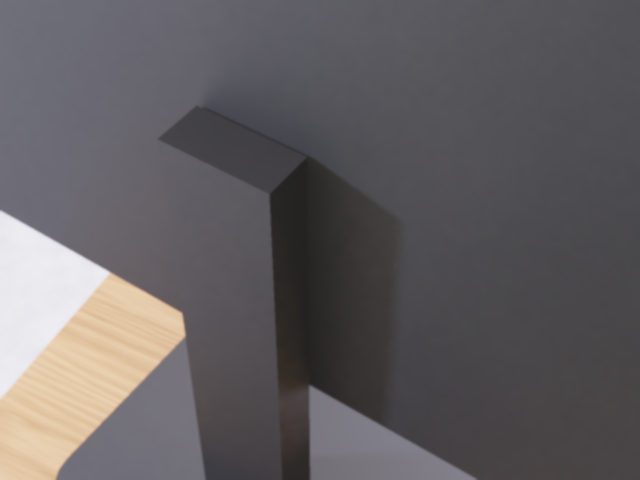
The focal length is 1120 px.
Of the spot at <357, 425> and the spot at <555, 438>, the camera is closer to the spot at <555, 438>.
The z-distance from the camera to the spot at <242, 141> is 44 cm.
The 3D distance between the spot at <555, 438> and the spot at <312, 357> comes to 13 cm.
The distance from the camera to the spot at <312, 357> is 53 cm.
